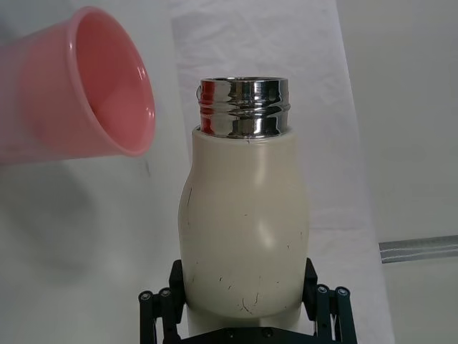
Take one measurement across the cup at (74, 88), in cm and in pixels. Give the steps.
Real size ≈ 5.8 cm
Edges: (70, 18), (78, 157)
Size in pixels = √((78 − 70)² + (157 − 18)²) = 139 px
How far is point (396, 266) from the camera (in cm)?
70.8
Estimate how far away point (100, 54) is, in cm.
14.6
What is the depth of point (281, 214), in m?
0.13
